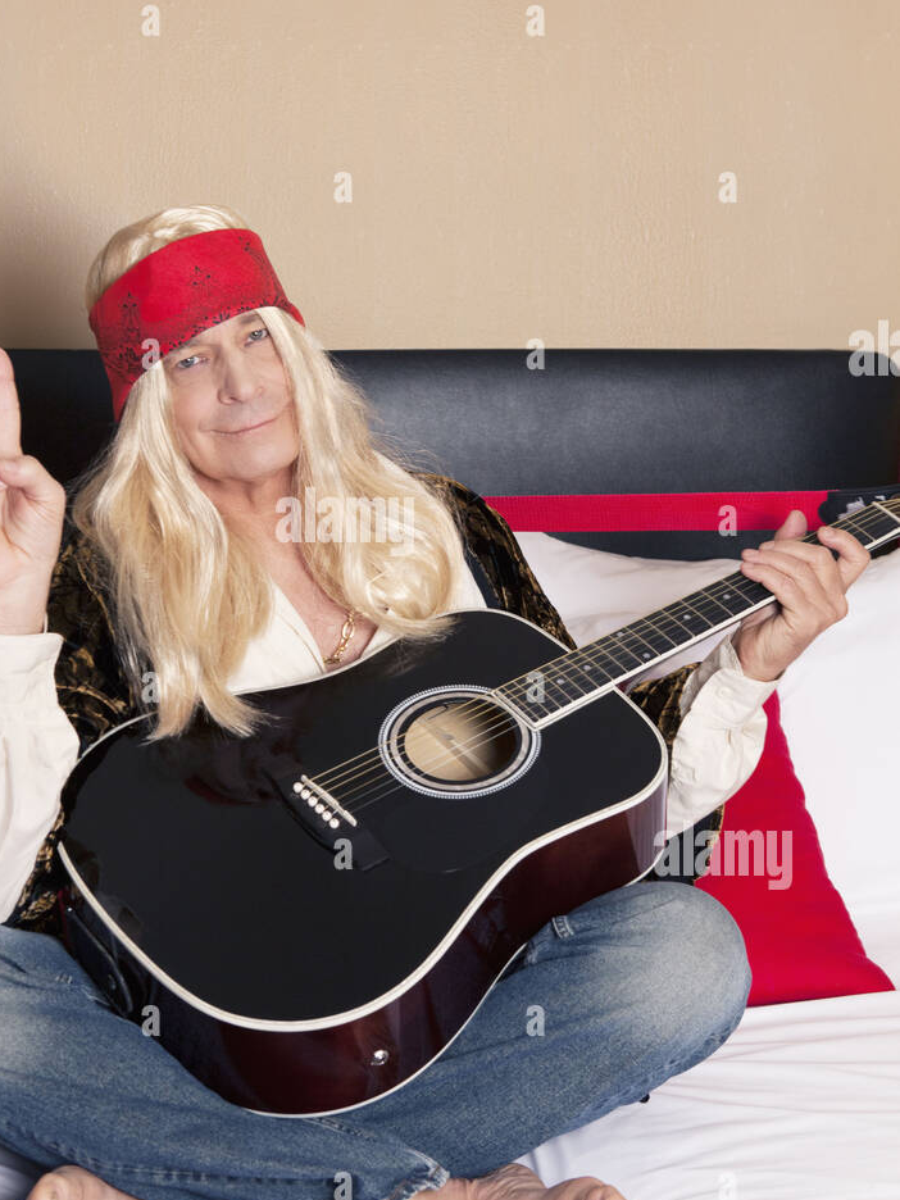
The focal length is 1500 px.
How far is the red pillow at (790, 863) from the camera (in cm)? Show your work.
Edges: (772, 697), (890, 992)
True size ≈ 35.3 cm
Apparent size = √((890 − 772)² + (992 − 697)²) = 318 px
Distance = focal length × true size ÷ apparent size = 1500 × 35.3 ÷ 318 = 166.5 cm
